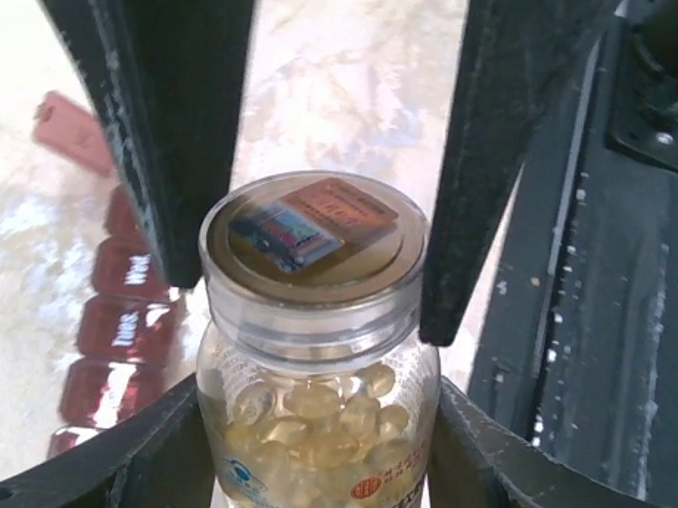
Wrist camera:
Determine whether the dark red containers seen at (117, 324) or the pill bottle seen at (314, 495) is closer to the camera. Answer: the pill bottle
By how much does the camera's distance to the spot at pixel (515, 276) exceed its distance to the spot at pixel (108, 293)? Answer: 8.1 centimeters
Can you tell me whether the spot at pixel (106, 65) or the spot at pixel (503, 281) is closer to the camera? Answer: the spot at pixel (106, 65)
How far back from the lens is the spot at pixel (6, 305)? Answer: 26.6 centimeters
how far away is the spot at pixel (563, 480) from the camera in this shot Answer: 7.6 centimeters
